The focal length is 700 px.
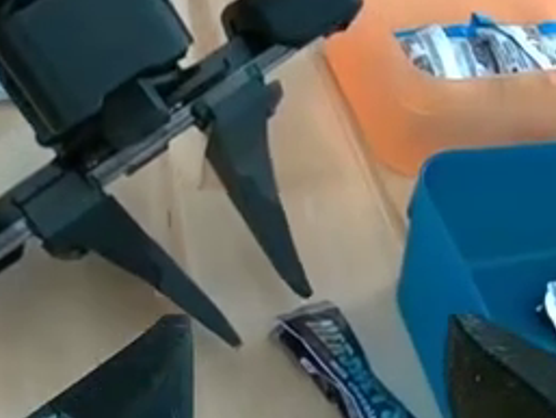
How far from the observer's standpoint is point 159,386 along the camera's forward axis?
78 mm

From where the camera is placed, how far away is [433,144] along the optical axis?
1.106ft

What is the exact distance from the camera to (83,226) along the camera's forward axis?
23.5cm

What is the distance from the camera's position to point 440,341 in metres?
0.260

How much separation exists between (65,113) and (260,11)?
0.078 m

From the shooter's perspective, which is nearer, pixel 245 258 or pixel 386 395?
pixel 386 395

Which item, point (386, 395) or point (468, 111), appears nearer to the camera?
point (386, 395)

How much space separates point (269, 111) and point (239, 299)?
8.2 cm

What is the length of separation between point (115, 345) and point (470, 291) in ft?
0.442

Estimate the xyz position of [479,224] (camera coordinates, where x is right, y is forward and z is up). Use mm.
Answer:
(85, 299, -7)

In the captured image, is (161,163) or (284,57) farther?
(161,163)

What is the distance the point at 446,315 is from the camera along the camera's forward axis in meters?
0.251

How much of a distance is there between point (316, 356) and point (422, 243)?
5.7cm

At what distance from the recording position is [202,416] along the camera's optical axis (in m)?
0.256

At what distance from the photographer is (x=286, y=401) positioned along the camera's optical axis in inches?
10.40

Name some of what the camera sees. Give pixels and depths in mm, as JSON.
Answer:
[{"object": "candy", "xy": [366, 412], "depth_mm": 243}]

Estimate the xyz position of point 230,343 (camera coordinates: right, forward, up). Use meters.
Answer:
(-0.018, 0.265, -0.051)

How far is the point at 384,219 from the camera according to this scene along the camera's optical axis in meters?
0.332
